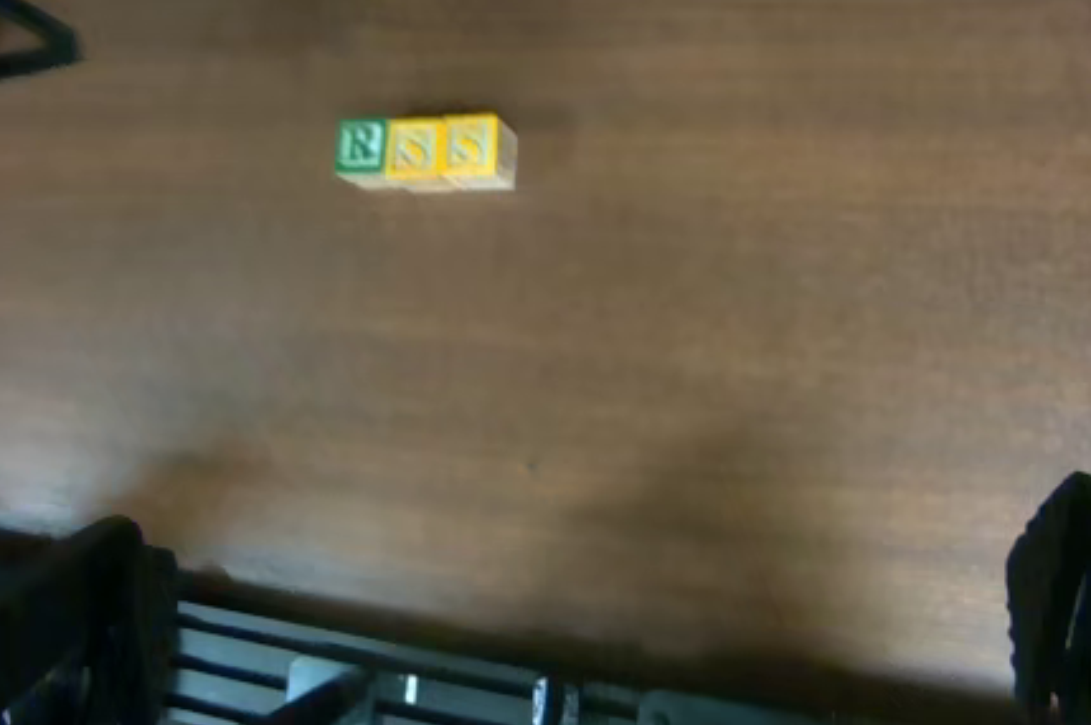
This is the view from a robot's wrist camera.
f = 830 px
How far away does the yellow cube seen at x=483, y=145 sit from the point where this was shot? Reply in plain English. Answer: I'd estimate 41.5 cm.
Tell me how wide the yellow cube seen at x=483, y=145 is. Reply in plain English. Answer: Probably around 3.6 cm.
